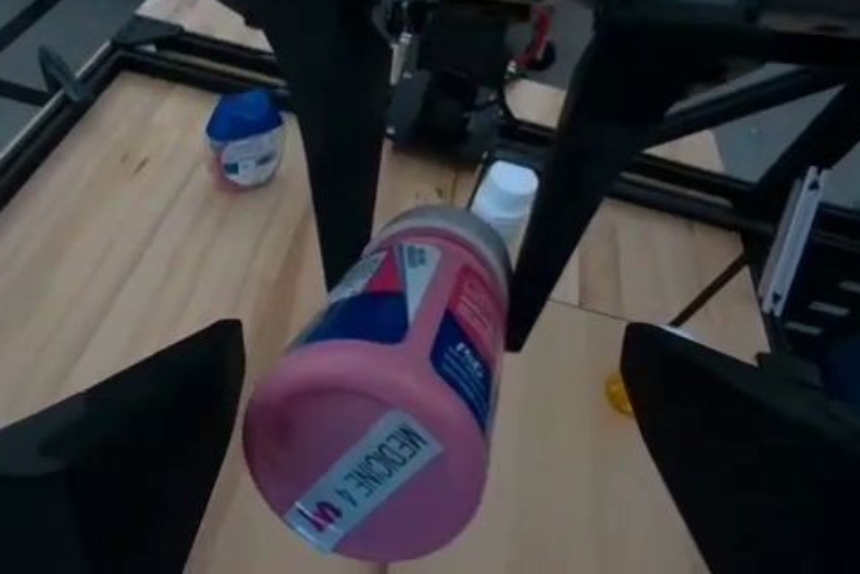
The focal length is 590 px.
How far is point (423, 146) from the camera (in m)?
0.66
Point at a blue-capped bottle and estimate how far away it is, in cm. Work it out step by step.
Position in the image: (246, 126)
Endpoints: (237, 92), (257, 185)
Span in the image = √((257 - 237)² + (185 - 92)²) = 95 px
True span ≈ 9.1 cm
Distance from the camera = focal length × true span / span in the image = 590 × 9.1 / 95 = 56.5 cm
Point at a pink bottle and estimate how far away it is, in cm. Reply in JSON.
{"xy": [372, 407], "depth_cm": 8.2}
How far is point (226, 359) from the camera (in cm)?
9.5
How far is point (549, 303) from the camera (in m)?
0.51
